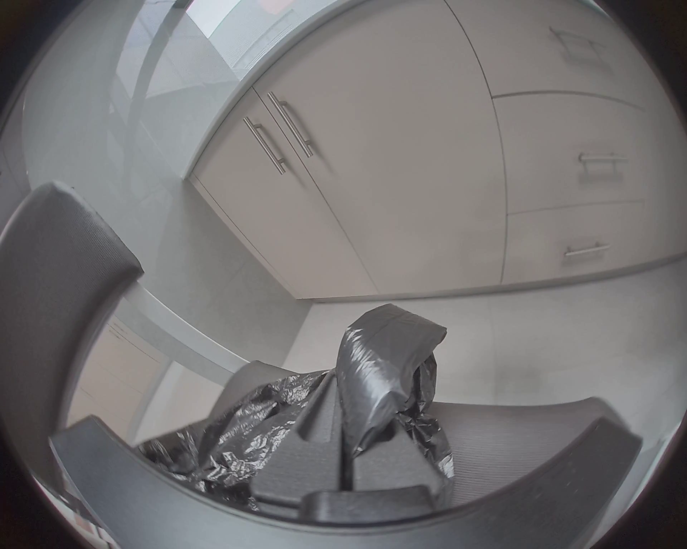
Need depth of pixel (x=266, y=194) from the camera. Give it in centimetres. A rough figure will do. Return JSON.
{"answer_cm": 44}
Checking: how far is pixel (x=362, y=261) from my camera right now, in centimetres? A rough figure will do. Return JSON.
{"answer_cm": 53}
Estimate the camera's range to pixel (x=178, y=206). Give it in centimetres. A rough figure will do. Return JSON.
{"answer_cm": 45}
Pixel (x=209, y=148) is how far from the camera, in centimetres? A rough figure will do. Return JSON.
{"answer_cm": 37}
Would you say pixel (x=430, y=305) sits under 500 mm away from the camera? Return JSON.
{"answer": false}
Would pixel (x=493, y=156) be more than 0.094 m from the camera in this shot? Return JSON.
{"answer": true}
